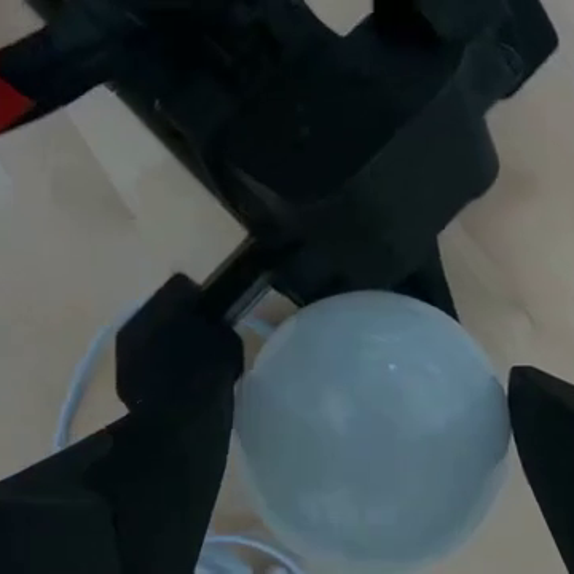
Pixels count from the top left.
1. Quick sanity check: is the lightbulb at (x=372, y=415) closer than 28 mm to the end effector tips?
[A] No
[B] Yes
B
